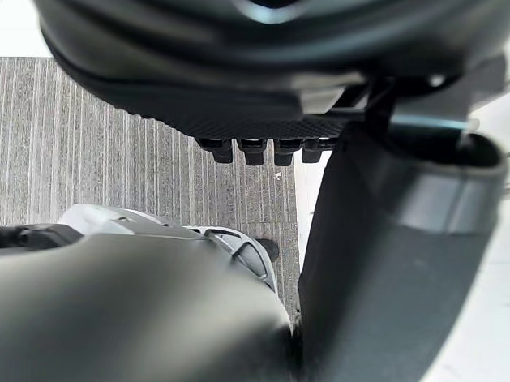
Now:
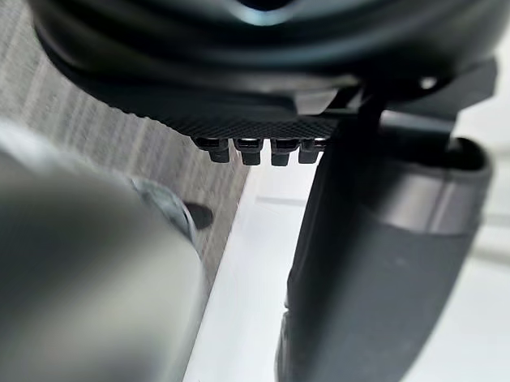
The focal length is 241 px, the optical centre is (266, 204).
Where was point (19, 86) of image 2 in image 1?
[82, 190]
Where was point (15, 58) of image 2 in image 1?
[72, 170]
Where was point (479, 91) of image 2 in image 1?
on the gripper
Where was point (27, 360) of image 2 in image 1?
out of view
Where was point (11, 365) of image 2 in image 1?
out of view
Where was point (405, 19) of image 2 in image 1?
on the gripper
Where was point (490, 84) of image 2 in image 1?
on the gripper
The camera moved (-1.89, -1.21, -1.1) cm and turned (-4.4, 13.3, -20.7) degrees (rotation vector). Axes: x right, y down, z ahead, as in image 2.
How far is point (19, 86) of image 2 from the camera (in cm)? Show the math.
Same point in image 1: (82, 190)
Lens distortion: too large to triangulate
Estimated depth ~ 46.7 cm
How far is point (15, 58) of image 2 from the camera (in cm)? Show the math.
Same point in image 1: (72, 170)
Lens distortion: too large to triangulate
Estimated depth ~ 46.0 cm
